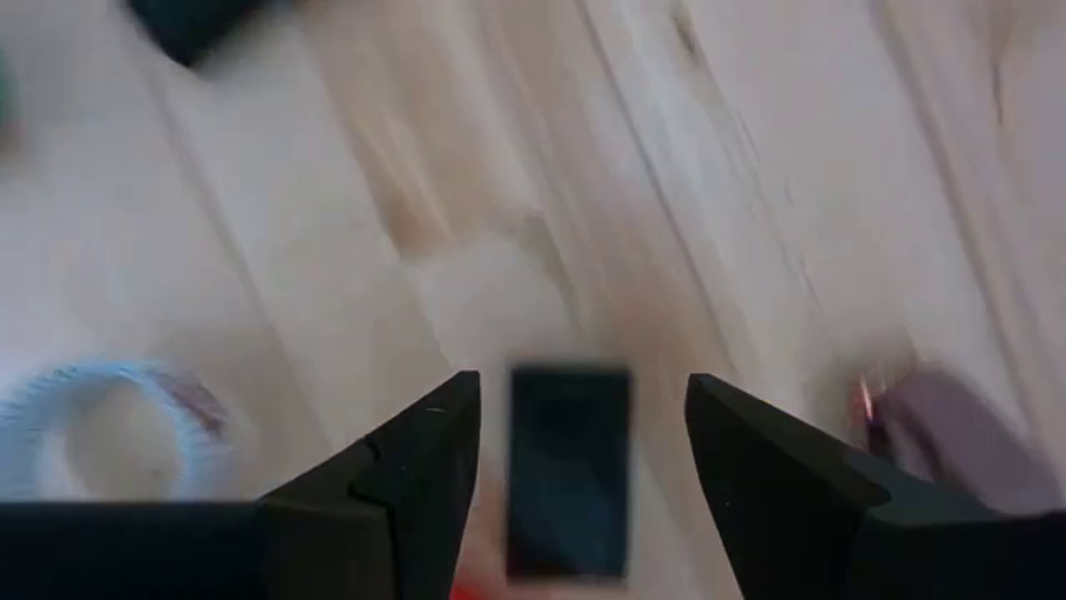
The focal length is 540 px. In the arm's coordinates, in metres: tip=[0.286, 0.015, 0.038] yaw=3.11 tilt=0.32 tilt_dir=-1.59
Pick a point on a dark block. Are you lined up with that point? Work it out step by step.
Dark block: at (568, 470)
Where the gripper would land: (570, 359)
Error right in the image ≈ -0.001 m
Error up in the image ≈ -0.029 m
Image right, in the arm's axes = (cos(yaw), sin(yaw)) = (cos(3.11), sin(3.11)) = (-1.000, 0.032)
Image up, in the arm's axes = (-sin(yaw), cos(yaw)) = (-0.032, -1.000)
Move = error right · image right + error up · image up = -0.001 · (-1.000, 0.032) + (-0.029) · (-0.032, -1.000) = (0.002, 0.029) m
Target = tip + move = (0.286, 0.015) + (0.002, 0.029) = (0.288, 0.044) m
Distance to move = √(0.002² + 0.029²) = 0.029 m
Lined up (within 0.02 m)? 0.029 ≥ 0.02, so no
